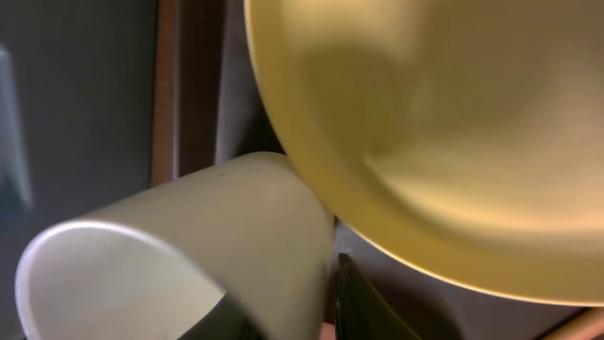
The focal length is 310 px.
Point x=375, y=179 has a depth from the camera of 0.120 m.
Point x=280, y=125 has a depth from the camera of 0.110 m.
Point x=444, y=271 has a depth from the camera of 0.114 m.
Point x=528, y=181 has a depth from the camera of 0.108 m.
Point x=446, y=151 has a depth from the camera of 0.113 m.
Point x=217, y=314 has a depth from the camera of 0.063 m.
